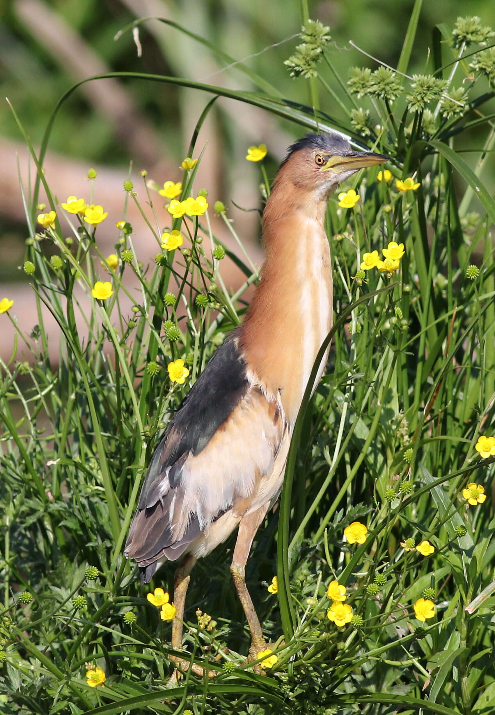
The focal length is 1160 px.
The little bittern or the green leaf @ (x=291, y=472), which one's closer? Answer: green leaf
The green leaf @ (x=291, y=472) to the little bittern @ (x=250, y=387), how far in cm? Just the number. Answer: 12
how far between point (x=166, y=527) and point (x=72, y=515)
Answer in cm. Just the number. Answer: 6
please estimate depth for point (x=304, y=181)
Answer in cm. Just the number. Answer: 73
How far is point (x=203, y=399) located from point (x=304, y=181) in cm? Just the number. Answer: 15
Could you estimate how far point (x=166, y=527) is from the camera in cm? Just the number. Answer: 68
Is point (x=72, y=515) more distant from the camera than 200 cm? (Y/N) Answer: N
